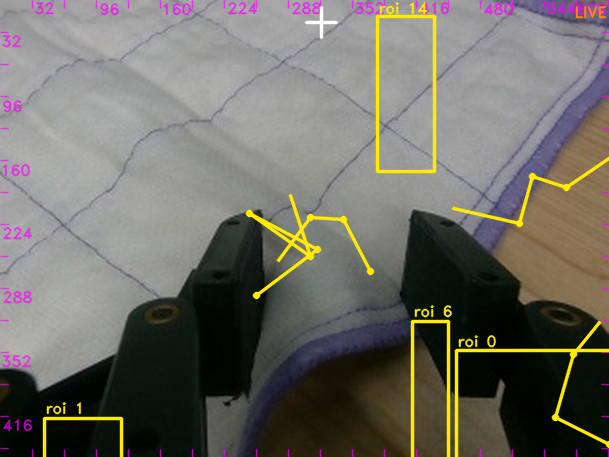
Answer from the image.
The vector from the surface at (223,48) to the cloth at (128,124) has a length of 0.047 metres.
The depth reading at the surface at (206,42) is 0.157 metres.
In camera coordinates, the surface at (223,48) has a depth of 0.156 metres.
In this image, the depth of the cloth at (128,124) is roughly 0.138 metres.
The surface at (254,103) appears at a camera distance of 0.144 metres.
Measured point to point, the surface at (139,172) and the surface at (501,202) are 0.113 metres apart.
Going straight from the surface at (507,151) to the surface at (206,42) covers 0.115 metres.
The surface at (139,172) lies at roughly 0.130 metres from the camera.
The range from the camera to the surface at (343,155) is 0.135 metres.
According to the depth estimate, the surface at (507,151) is 0.136 metres from the camera.
